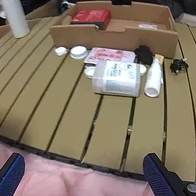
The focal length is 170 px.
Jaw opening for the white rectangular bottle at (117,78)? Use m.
0.081 metres
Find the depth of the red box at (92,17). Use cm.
45.0 centimetres
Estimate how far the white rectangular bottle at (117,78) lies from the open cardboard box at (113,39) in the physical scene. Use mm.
140 millimetres
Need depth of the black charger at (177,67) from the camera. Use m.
0.306 metres
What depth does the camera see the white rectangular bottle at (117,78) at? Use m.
0.269 metres
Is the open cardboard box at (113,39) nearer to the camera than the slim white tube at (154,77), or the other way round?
The slim white tube
